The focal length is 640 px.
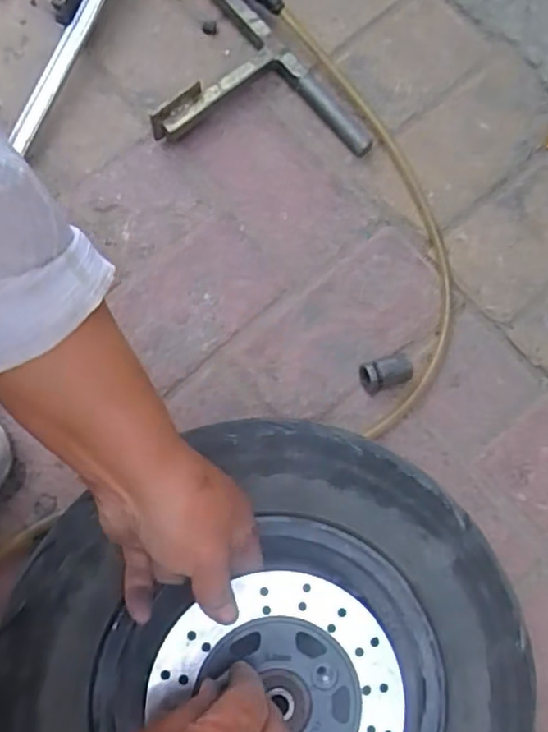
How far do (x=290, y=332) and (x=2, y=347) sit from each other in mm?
299

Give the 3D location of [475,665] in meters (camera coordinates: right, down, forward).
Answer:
(0.129, 0.192, 0.402)

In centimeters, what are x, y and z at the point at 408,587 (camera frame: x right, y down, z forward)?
(8.9, 14.7, 41.8)

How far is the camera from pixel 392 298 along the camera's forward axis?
1.821ft

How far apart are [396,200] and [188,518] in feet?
1.228

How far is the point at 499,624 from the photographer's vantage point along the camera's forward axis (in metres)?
0.410

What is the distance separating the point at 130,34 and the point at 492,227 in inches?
15.05

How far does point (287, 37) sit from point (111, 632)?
0.534 meters

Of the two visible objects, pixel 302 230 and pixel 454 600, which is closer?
pixel 454 600

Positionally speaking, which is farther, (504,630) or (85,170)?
(85,170)

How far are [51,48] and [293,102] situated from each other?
226 mm

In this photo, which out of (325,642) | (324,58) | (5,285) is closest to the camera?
(5,285)

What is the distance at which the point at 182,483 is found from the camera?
1.083ft

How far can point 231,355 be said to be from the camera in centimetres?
53.5

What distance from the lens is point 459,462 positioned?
0.523m

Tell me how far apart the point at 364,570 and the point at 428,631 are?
0.056 m

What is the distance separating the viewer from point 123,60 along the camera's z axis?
2.026ft

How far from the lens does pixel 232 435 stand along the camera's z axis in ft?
1.424

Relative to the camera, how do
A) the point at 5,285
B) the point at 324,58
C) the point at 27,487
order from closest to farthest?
the point at 5,285 → the point at 27,487 → the point at 324,58

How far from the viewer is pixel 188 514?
33.0 centimetres

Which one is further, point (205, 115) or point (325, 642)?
point (205, 115)

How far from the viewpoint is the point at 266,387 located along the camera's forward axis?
53.1cm

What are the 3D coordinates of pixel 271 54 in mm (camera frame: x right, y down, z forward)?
(-2, -282, 598)
